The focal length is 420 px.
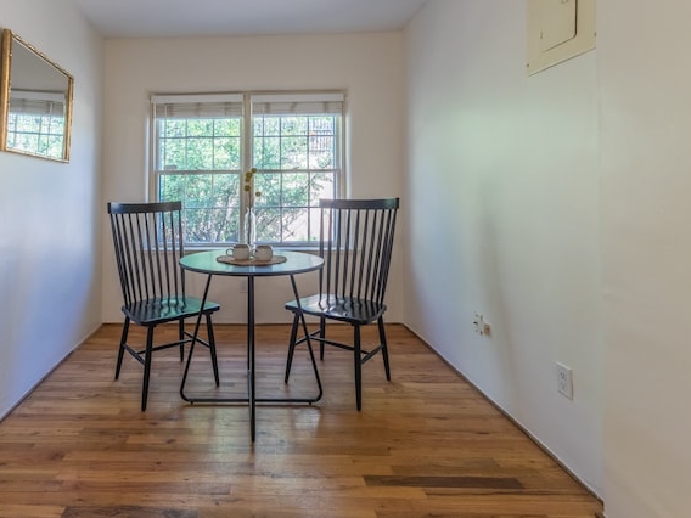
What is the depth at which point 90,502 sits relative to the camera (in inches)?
53.9

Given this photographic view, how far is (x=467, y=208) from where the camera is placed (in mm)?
2359

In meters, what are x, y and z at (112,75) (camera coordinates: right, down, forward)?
(-1.90, -1.49, 3.35)

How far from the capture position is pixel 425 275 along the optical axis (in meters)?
3.06

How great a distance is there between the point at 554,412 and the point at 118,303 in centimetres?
322

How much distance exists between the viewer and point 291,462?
1615 mm

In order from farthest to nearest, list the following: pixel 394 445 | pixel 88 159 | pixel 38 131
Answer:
pixel 88 159 → pixel 38 131 → pixel 394 445

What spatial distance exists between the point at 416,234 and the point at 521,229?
1.38 meters

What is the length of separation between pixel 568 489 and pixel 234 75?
11.4 feet

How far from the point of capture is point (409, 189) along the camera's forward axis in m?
3.35

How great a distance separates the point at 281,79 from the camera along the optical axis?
345cm

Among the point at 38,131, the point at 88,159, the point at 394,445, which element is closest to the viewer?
the point at 394,445

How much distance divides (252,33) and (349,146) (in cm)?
119

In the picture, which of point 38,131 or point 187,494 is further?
point 38,131

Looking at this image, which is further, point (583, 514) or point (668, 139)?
point (583, 514)

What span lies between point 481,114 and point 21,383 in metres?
2.75

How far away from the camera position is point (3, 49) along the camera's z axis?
1.90 m

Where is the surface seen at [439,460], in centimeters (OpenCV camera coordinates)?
(37, 79, 166)

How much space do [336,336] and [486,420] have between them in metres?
1.42

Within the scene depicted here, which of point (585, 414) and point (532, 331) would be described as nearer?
point (585, 414)

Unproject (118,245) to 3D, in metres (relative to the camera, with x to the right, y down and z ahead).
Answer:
(-1.25, -0.08, 2.26)

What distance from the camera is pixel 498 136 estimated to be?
203cm

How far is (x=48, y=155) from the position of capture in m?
2.36
